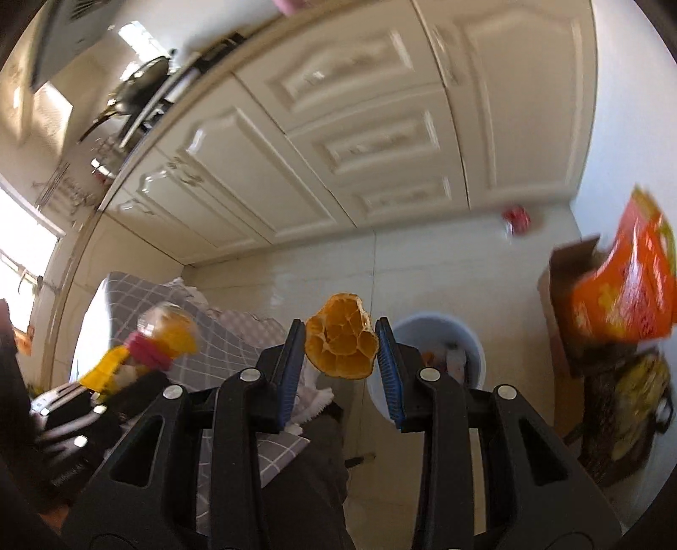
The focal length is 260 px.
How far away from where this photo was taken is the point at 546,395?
48.7 cm

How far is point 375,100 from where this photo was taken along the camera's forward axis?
49.6cm

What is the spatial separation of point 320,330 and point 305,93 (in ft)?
1.84

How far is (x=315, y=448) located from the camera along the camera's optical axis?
346mm

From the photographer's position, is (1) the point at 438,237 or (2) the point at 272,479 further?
(1) the point at 438,237

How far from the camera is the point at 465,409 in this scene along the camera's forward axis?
6.1 cm

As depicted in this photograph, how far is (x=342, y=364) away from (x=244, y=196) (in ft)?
2.83

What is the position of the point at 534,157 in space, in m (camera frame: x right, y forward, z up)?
(0.534, 0.529, 0.286)

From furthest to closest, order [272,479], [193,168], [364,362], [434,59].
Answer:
[193,168], [434,59], [272,479], [364,362]

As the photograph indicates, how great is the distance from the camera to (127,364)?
0.353 ft

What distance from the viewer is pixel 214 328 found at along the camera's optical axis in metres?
0.43

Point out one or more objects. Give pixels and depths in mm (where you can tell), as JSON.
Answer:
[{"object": "orange bag", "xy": [626, 288]}, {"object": "orange peel", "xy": [341, 343], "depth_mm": 114}, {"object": "cardboard box", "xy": [563, 294], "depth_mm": 465}]

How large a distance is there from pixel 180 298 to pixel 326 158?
0.51 m

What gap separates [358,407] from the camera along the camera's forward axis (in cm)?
72.6

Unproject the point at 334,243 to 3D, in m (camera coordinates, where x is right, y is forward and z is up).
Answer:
(-0.023, 1.089, 0.074)

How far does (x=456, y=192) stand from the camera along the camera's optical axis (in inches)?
28.46

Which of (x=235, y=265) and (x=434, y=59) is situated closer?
(x=434, y=59)

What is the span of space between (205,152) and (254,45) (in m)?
0.39
